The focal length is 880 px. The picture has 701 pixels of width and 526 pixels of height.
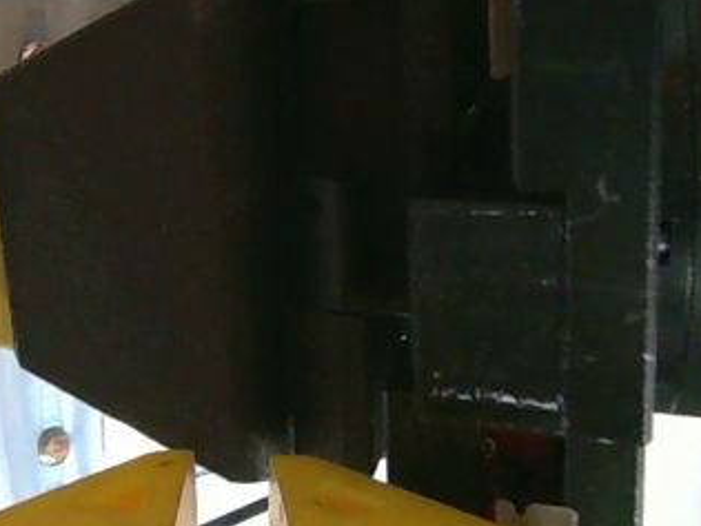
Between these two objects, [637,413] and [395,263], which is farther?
[395,263]

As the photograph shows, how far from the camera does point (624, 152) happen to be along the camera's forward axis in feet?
0.213

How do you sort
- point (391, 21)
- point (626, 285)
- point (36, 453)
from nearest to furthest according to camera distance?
point (626, 285)
point (391, 21)
point (36, 453)

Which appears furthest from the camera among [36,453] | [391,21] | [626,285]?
[36,453]

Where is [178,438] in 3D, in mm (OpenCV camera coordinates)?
(-20, 20, 102)

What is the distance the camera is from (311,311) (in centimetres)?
10.0

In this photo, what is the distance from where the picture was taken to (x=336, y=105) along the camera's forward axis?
3.70 inches

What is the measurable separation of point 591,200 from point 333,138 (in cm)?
3.5

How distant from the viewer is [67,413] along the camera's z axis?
0.541 feet

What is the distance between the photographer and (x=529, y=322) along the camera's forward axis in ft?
0.234

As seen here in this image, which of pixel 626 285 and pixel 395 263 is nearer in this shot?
pixel 626 285

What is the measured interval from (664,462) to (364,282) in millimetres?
263

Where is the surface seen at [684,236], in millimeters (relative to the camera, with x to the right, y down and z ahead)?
(31, -3, 89)

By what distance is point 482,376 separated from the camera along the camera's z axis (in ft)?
0.244

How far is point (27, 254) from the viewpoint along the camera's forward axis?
0.337 ft

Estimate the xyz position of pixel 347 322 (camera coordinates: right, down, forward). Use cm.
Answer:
(-0.1, 0.6, 9.8)

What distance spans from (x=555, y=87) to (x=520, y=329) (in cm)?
1.9

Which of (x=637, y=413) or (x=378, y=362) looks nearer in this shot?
(x=637, y=413)

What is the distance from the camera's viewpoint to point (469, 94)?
89mm

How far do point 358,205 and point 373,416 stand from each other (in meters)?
0.024

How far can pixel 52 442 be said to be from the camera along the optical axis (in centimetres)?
16.4

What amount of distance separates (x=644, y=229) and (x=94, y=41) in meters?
0.058

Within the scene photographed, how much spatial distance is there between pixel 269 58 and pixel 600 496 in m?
0.052
